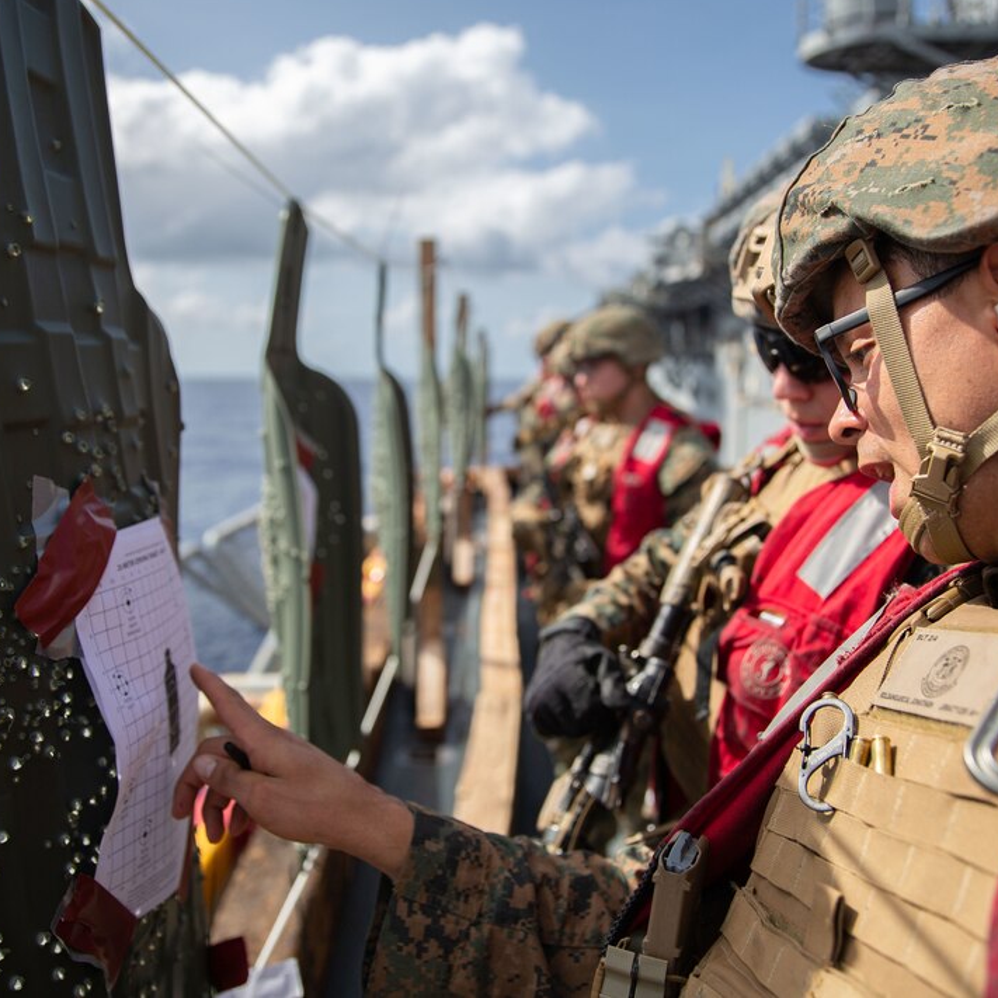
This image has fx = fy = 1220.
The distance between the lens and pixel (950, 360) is 65 centimeters.
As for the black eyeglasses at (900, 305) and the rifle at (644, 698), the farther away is the rifle.
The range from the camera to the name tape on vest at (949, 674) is 64 centimeters.
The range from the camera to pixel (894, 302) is 67 centimeters.
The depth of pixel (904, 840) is 61 centimeters.
